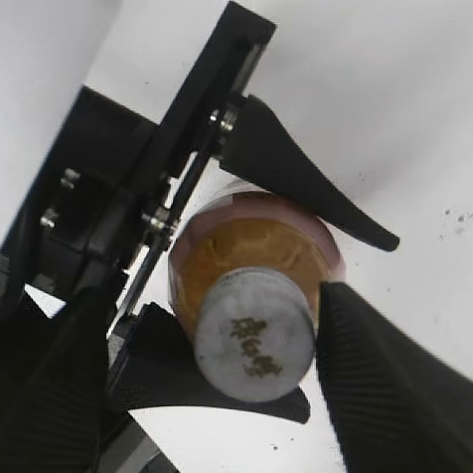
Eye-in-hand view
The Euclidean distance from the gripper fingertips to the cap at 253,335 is 14 millimeters.
